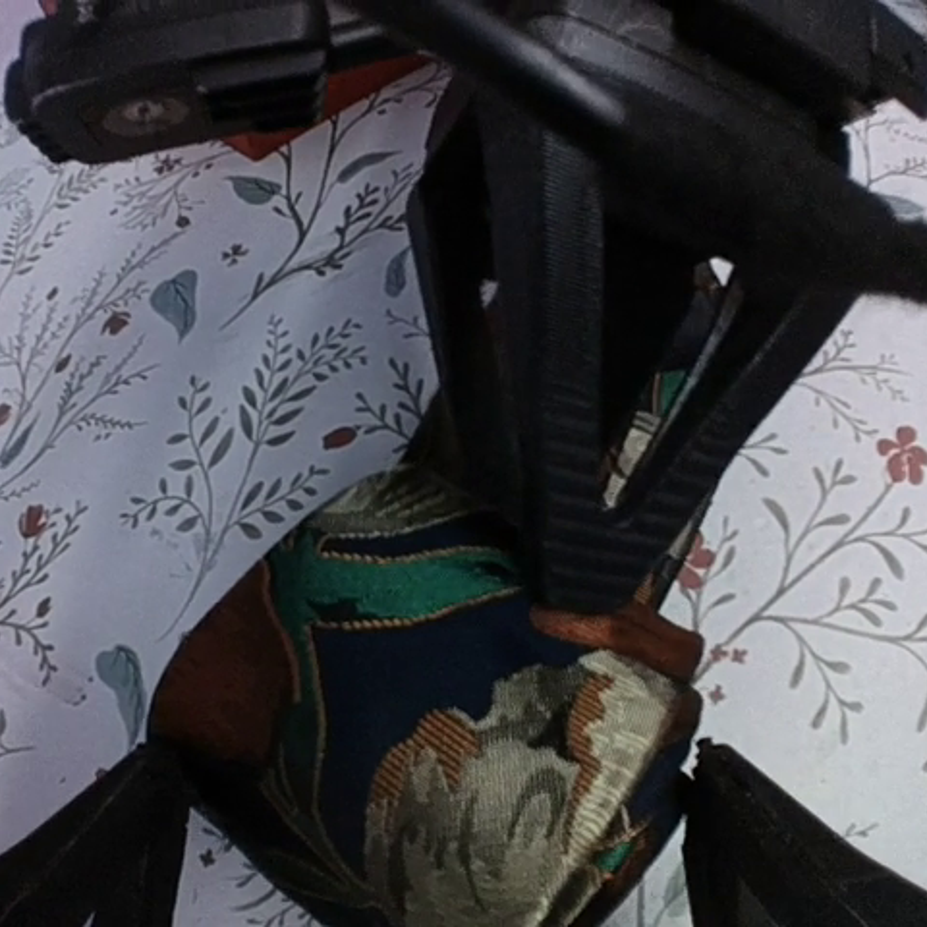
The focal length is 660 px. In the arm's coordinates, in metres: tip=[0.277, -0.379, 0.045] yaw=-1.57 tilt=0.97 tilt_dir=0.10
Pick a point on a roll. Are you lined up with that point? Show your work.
Roll: pixel (456, 734)
Where the gripper would land, going straight down: (433, 787)
Offset right in the picture ≈ 0.006 m
Offset up in the picture ≈ 0.006 m
Picture right, in the arm's axes = (cos(yaw), sin(yaw)) = (cos(-1.57), sin(-1.57)) = (0.001, -1.000)
Picture up, in the arm's axes = (-sin(yaw), cos(yaw)) = (1.000, 0.001)
Move = offset right × picture right + offset up × picture up = 0.006 × (0.001, -1.000) + 0.006 × (1.000, 0.001) = (0.006, -0.006) m
Target = tip + move = (0.277, -0.379) + (0.006, -0.006) = (0.283, -0.385) m
Length of the move = √(0.006² + (-0.006)²) = 0.008 m
Lined up (within 0.02 m)? 0.008 < 0.02, so yes
